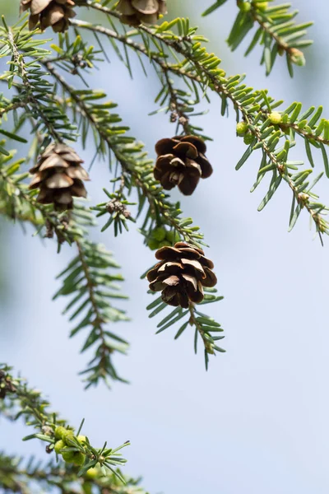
Side to side, the width of the pine cone at column 181, row 274 is about 0.017 m.
A ruler laid along the sprig of foliage at column 127, row 158 would read about 0.070 m.
Of the pine cone at column 181, row 274 and the sprig of foliage at column 127, row 158, the one farther from the camera is the sprig of foliage.
In the real scene, the sprig of foliage at column 127, row 158 and the pine cone at column 181, row 274 are separated by 0.053 m, point to point.
